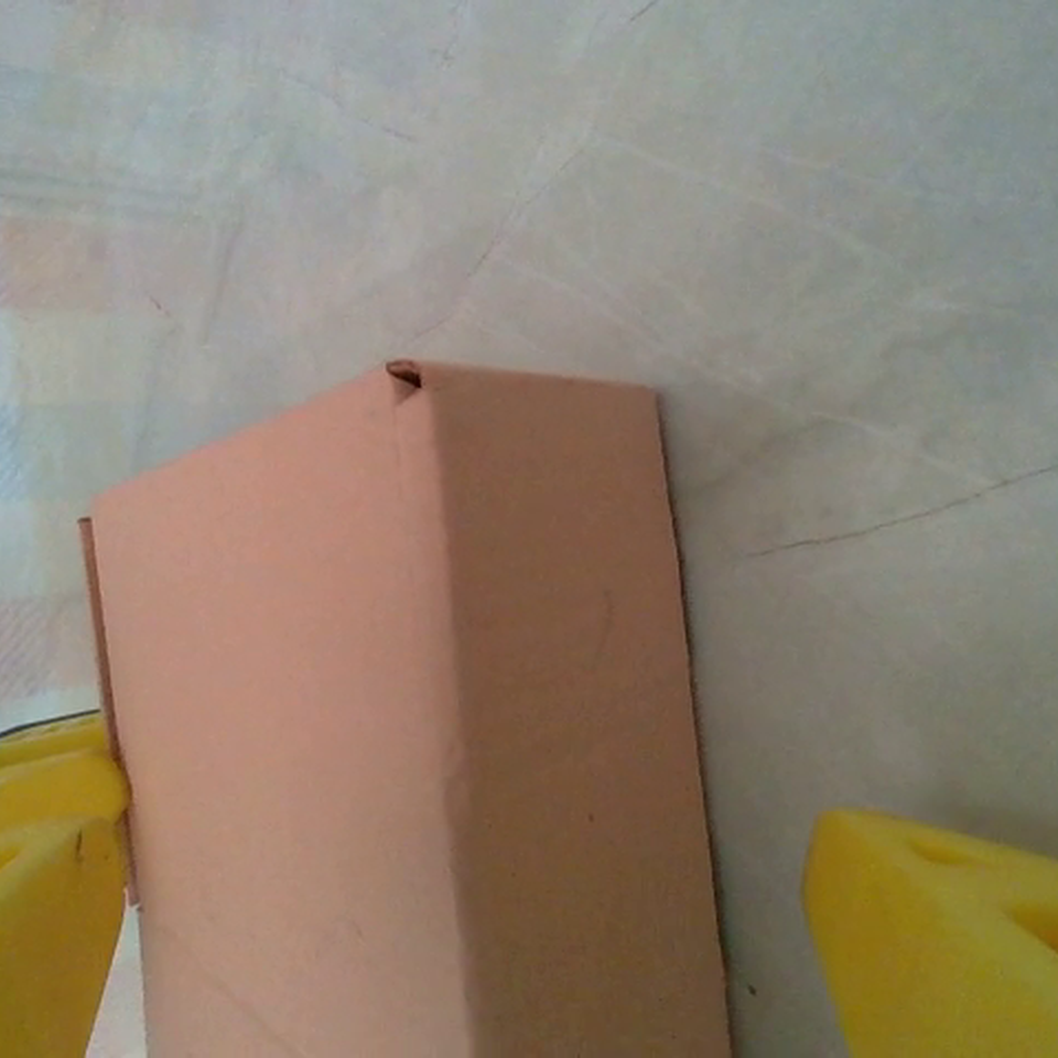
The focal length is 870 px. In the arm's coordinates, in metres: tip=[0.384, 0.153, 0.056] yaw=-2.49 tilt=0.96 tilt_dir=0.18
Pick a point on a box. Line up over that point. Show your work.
Box: at (400, 673)
Spot straight below the gripper: (507, 841)
Error right in the picture ≈ -0.012 m
Error up in the picture ≈ 0.018 m
Picture right, in the arm's axes = (cos(yaw), sin(yaw)) = (cos(-2.49), sin(-2.49)) = (-0.795, -0.606)
Picture up, in the arm's axes = (-sin(yaw), cos(yaw)) = (0.606, -0.795)
Move = error right * picture right + error up * picture up = -0.012 * (-0.795, -0.606) + 0.018 * (0.606, -0.795) = (0.020, -0.007) m
Goal = tip + move = (0.384, 0.153) + (0.020, -0.007) = (0.404, 0.146) m
Distance to move = sqrt(0.020^2 + (-0.007)^2) = 0.021 m
Already lined up (within 0.02 m)? 0.021 >= 0.02, so no
